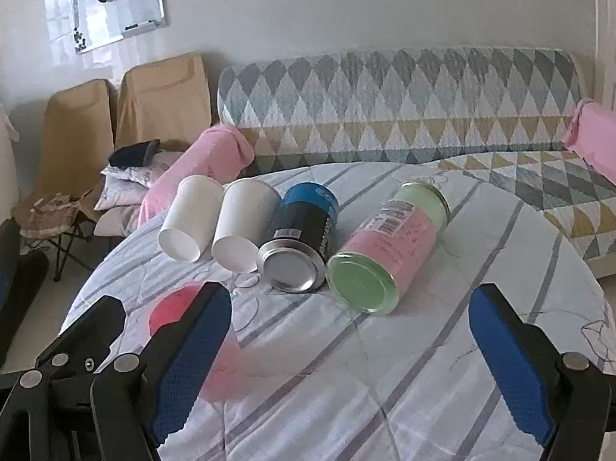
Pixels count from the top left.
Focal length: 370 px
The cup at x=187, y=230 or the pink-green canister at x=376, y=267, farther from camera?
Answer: the cup
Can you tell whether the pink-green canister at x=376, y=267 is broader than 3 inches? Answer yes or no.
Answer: no
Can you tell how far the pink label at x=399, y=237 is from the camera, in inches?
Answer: about 11.5 inches
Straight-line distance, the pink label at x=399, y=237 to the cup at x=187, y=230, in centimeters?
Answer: about 22.1 centimeters
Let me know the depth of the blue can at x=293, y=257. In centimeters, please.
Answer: about 30.7 centimeters
